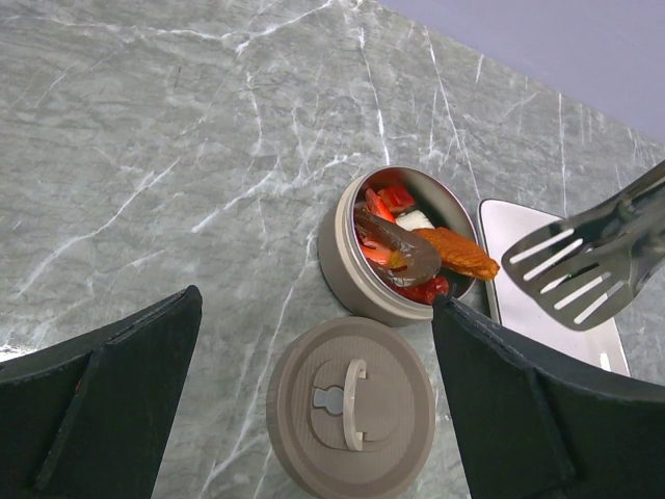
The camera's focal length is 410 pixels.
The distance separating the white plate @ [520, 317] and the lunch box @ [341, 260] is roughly 7.8 inches.
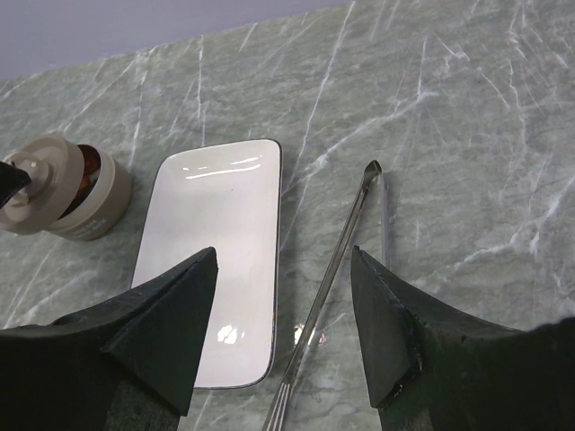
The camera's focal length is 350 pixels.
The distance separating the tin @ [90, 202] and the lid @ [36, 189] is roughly 2.0 inches.
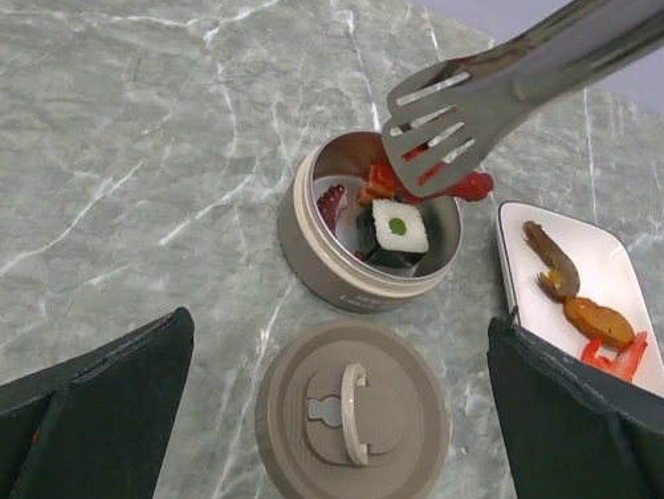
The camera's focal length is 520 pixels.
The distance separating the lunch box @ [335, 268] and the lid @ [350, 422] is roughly 3.4 inches.
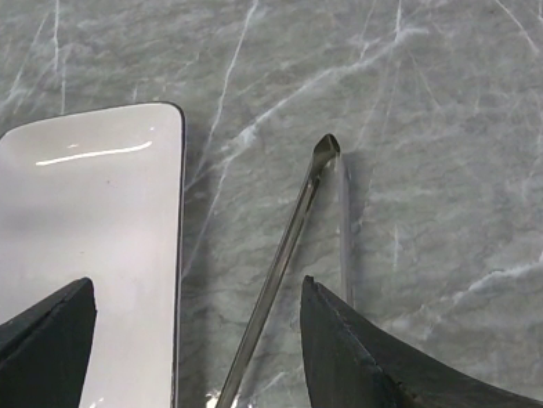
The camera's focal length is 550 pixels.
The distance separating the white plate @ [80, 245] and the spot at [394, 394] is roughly 12.7 inches.
